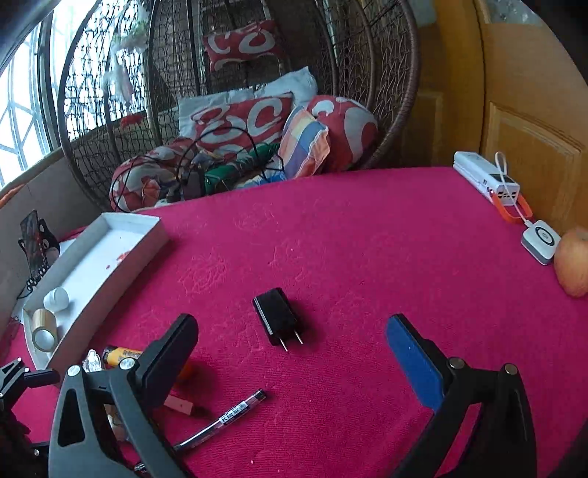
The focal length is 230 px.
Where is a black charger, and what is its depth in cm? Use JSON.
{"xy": [278, 316], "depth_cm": 17.3}
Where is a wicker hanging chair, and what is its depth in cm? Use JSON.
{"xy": [336, 64], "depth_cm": 58.6}
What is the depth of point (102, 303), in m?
0.205
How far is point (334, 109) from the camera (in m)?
0.358
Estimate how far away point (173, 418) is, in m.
0.125
